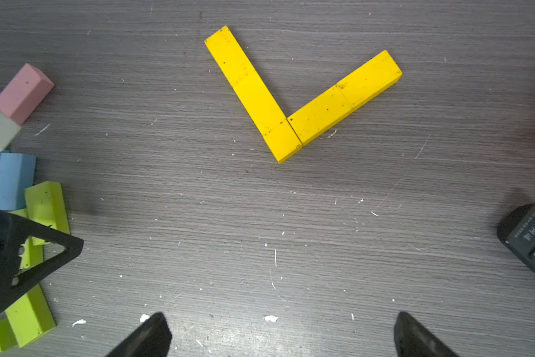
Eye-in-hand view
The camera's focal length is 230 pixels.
- The longer lime block at (44, 201) sideways from the fingers: how far? No need to be exact.
- Left by 27 centimeters.
- Relative to where the hand is now, is the pink block at (28, 87) left or right?
- Left.
- How far is the lime green block at (28, 313) laterally from where the fingertips are? No need to be exact.
- Left by 28 centimeters.
- How far ahead of the fingertips is the longer lime block at (44, 201), measured along the gripper's pointing direction? No need to be exact.
- 16 centimeters.
